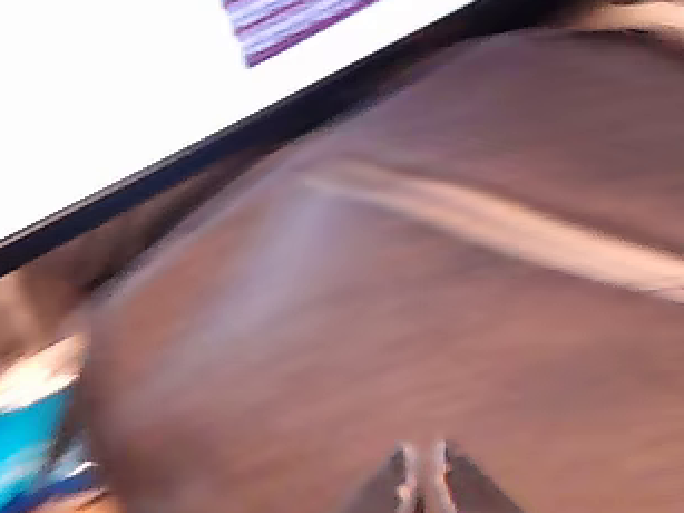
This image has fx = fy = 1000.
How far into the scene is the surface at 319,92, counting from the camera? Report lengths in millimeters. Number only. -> 552
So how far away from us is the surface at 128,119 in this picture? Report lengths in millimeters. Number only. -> 503
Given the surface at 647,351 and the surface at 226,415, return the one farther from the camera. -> surface at 226,415
